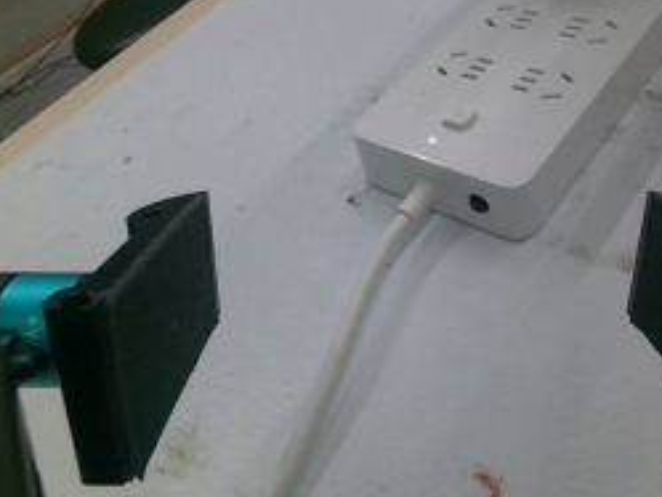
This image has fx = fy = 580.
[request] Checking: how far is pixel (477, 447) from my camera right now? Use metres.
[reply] about 0.178 m
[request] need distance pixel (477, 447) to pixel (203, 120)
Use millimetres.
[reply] about 251 mm
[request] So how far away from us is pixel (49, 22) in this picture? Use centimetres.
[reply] about 171.8 cm
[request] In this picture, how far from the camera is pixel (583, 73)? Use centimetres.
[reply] about 22.9 cm
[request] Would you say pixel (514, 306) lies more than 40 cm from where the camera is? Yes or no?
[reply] no
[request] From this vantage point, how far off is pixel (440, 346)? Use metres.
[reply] about 0.203 m
